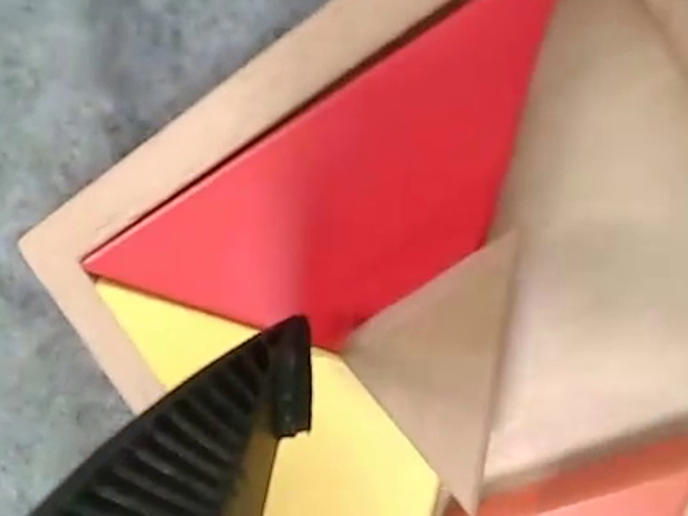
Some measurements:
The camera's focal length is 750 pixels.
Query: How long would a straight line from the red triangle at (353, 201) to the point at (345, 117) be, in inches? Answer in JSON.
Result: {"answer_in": 0.6}
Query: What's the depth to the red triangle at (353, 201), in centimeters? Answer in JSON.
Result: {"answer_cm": 12.6}
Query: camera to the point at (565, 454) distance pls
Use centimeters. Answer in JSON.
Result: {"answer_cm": 13.8}
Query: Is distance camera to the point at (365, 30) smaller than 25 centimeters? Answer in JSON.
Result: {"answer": true}
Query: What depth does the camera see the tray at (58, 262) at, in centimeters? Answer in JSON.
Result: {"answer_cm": 14.3}
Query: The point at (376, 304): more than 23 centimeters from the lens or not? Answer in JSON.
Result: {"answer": false}
